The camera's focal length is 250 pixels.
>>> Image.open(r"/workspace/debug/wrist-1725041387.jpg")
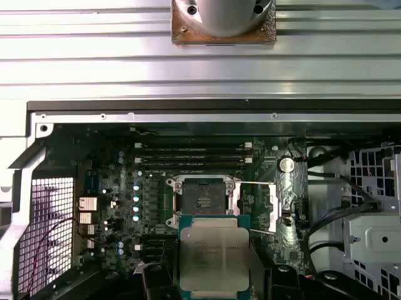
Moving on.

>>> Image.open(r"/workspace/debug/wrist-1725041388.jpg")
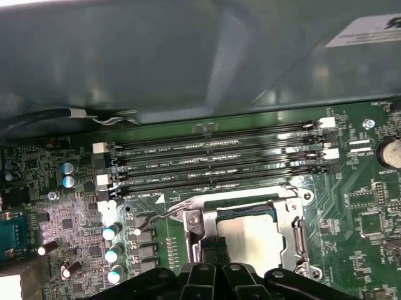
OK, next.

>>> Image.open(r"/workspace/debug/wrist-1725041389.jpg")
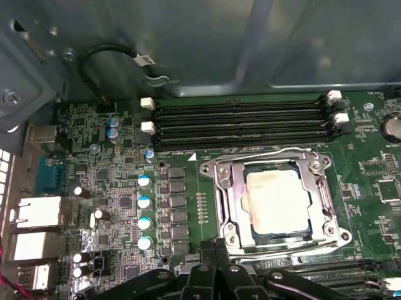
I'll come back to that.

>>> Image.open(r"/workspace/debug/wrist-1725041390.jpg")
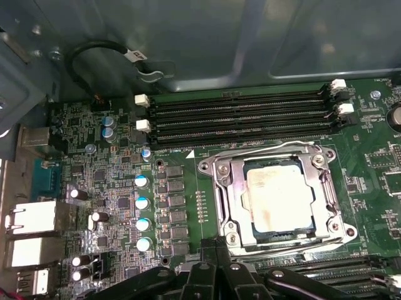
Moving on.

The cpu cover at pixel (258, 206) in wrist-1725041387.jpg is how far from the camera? 339 millimetres
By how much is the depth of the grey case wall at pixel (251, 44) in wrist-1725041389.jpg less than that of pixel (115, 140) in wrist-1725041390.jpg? 26 millimetres
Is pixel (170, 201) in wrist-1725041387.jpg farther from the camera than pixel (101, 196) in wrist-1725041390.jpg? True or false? true
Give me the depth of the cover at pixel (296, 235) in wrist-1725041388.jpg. 170 millimetres
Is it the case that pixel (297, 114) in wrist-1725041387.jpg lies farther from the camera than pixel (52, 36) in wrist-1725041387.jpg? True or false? false
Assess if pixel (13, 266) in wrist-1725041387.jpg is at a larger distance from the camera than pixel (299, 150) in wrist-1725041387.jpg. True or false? false
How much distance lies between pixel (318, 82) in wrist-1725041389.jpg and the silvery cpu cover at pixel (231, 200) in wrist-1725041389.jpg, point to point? 123 millimetres
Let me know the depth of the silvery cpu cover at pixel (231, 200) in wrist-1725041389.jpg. 174 millimetres
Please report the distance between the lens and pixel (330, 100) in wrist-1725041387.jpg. 196 millimetres
